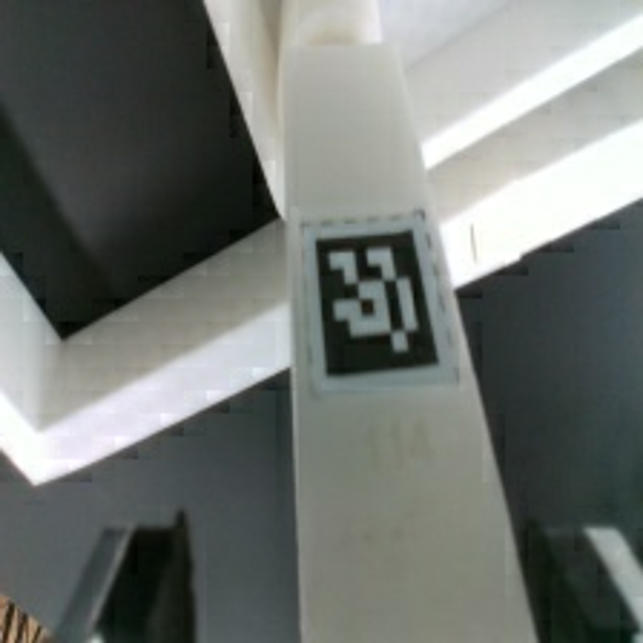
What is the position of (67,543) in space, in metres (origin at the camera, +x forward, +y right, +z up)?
(0.299, -0.170, -0.084)

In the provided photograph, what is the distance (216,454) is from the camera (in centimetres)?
26.3

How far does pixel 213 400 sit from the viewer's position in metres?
0.196

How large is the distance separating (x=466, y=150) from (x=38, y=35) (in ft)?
0.493

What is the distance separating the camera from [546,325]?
0.226m

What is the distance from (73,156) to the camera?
176 mm

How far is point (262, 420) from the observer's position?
25.0cm

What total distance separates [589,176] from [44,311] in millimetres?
228

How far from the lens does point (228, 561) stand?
31.6 cm

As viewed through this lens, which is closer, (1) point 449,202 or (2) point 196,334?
(1) point 449,202

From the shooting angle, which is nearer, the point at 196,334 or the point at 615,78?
the point at 615,78

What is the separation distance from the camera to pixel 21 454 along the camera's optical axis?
8.07 inches

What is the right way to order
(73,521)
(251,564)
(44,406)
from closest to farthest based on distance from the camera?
(44,406) → (73,521) → (251,564)

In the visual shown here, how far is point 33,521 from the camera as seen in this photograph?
286 millimetres

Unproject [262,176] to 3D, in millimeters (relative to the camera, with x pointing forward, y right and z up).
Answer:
(184, -26, 32)

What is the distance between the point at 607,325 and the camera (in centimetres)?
22.8

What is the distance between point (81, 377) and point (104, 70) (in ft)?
0.273

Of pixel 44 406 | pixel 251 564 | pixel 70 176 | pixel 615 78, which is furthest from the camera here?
pixel 251 564

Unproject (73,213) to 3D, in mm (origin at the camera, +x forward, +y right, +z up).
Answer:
(188, -104, 24)

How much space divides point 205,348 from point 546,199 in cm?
13.2

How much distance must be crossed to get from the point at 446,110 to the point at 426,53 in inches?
0.55

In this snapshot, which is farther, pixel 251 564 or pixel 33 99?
pixel 251 564

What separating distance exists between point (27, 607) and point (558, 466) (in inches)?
14.79
